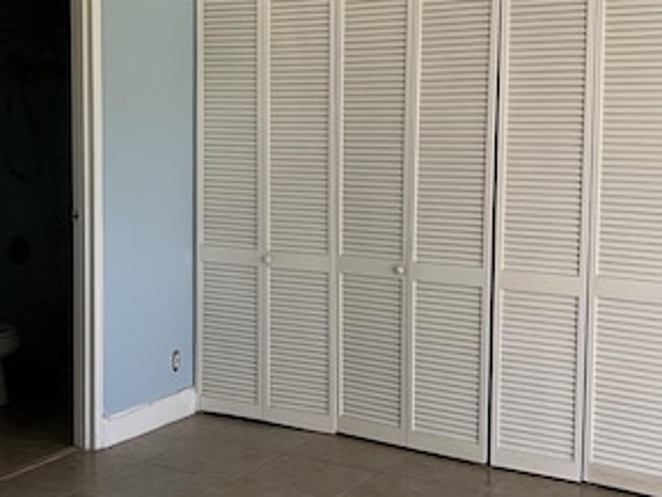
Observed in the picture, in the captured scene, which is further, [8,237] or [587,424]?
[8,237]

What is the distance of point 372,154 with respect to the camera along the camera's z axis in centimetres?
457

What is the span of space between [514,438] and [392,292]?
2.61ft

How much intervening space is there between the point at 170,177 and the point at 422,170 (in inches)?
47.6

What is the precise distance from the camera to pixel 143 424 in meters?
4.72

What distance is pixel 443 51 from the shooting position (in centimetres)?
437

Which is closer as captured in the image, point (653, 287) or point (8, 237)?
point (653, 287)

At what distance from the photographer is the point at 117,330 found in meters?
4.56

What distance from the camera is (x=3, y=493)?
390 centimetres

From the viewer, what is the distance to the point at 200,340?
16.5 feet

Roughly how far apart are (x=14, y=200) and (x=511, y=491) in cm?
313

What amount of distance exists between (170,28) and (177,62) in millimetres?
167

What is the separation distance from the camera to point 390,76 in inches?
177

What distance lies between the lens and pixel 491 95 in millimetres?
4279

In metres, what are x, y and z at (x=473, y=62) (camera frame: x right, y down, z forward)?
(0.58, -0.77, 4.31)

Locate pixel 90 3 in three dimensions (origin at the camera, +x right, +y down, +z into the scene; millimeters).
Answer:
(-1026, -1047, 4258)

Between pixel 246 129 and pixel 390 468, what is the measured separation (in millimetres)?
1687

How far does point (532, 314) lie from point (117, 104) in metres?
1.99

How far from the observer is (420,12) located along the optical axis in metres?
4.39

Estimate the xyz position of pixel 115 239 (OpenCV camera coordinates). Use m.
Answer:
(-0.96, -0.04, 4.50)
